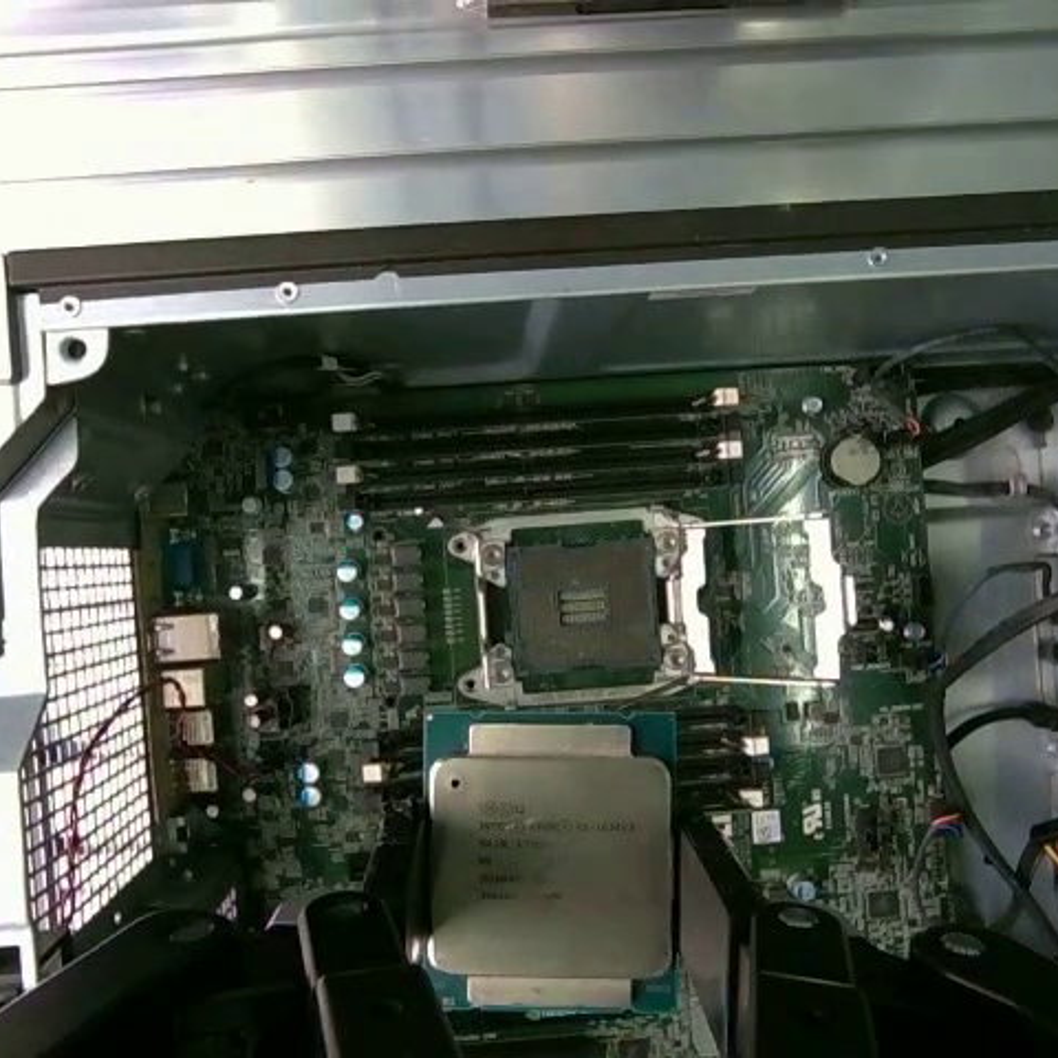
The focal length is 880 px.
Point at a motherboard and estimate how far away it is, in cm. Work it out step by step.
Position in the image: (693, 549)
Edges: (182, 687), (930, 657)
Size in the image = sqrt((930 - 182)^2 + (687 - 657)^2) = 749 px
Real size ≈ 28.6 cm
Depth = focal length * real size / size in the image = 880 * 28.6 / 749 = 33.6 cm
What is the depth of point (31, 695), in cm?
21.1
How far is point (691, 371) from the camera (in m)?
0.350
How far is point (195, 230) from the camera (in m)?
0.372
